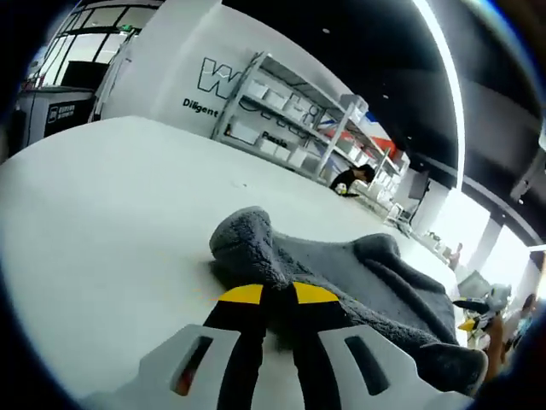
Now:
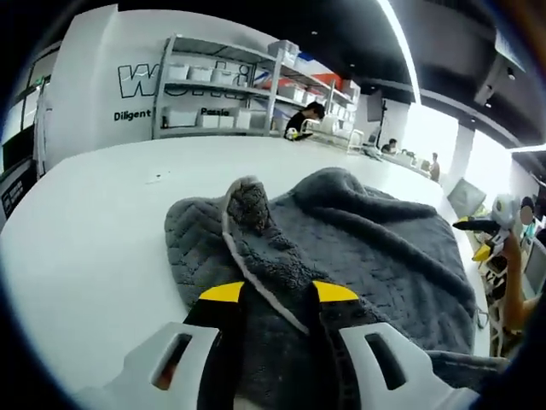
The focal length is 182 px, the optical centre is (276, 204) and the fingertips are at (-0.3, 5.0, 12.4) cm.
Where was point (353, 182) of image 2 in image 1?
[397, 249]
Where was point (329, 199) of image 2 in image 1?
[379, 256]
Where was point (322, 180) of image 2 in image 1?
[378, 241]
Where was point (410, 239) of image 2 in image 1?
[422, 302]
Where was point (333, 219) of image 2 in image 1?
[377, 270]
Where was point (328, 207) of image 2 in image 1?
[377, 261]
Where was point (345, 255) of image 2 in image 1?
[383, 296]
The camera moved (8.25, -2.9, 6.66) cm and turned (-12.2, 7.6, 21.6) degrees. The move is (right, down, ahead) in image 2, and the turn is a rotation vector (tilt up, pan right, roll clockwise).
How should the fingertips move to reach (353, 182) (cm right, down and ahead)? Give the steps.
Match in image 1: (397, 249)
Lens distortion: too large to triangulate
Depth by eye: about 24.9 cm
Right of the camera: about 11.3 cm
Down from the camera: about -3.2 cm
Offset = (right, down, depth) - fingertips = (11.3, -3.2, 24.9) - (-0.3, 5.0, 12.4) = (11.6, -8.2, 12.5) cm
Between the fingers? no
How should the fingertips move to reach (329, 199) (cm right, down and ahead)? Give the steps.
Match in image 1: (379, 256)
Lens distortion: too large to triangulate
Depth by eye: about 23.5 cm
Right of the camera: about 7.1 cm
Down from the camera: about -0.6 cm
Offset = (right, down, depth) - fingertips = (7.1, -0.6, 23.5) - (-0.3, 5.0, 12.4) = (7.4, -5.6, 11.1) cm
Between the fingers? no
